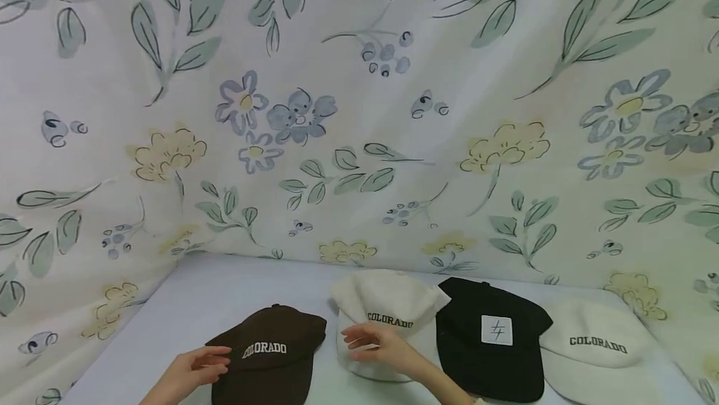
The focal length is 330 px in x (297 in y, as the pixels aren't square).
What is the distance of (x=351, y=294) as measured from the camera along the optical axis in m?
0.62

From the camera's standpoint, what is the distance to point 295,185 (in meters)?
0.66

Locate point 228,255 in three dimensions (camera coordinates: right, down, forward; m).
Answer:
(-0.335, 0.149, 0.805)

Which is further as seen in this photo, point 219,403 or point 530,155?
point 530,155

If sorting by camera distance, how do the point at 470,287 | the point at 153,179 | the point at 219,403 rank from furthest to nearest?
the point at 470,287, the point at 153,179, the point at 219,403

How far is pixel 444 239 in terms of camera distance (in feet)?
2.33

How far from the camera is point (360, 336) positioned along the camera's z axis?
0.51 meters

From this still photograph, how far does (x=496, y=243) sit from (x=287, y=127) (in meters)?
0.49

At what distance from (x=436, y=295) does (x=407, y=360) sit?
0.16 m

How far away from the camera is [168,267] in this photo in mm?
708

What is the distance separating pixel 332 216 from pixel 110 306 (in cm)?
45.4

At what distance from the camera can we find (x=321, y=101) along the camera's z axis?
54.3 centimetres

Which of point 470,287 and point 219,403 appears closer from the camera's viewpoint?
point 219,403

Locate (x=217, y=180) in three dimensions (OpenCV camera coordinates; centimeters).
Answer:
(-28.8, -5.1, 64.4)

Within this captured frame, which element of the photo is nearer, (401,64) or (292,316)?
(401,64)

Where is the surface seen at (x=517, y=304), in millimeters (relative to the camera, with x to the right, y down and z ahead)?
(280, 203, 601)

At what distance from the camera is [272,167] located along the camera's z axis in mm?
604

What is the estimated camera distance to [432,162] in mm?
601

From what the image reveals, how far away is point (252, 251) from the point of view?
0.78 m

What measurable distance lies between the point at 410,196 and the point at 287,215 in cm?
25.9

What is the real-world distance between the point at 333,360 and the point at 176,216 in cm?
43.2

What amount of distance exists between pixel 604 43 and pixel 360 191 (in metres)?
0.42

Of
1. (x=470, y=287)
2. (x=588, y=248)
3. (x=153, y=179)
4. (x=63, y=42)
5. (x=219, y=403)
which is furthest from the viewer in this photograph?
(x=588, y=248)
